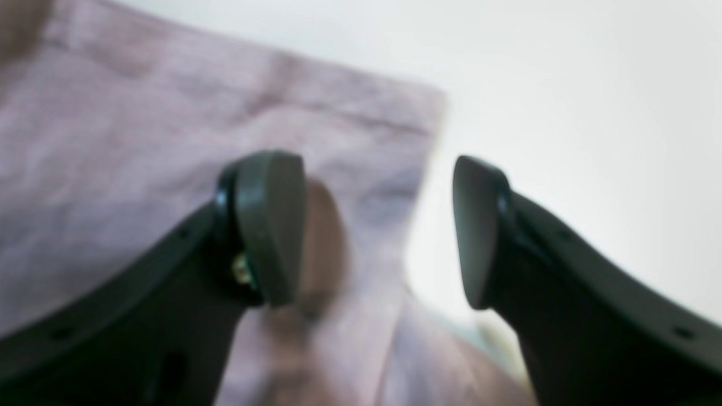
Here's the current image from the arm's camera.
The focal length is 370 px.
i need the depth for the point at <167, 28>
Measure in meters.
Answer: About 0.116 m.
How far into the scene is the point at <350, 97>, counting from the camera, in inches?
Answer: About 4.7 in from the camera.
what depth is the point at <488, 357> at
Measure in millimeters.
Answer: Depth: 135 mm.
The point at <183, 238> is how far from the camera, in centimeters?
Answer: I'd estimate 7.9 cm.
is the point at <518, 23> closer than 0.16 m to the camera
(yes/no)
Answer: yes
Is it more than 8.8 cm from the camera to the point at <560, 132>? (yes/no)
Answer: yes
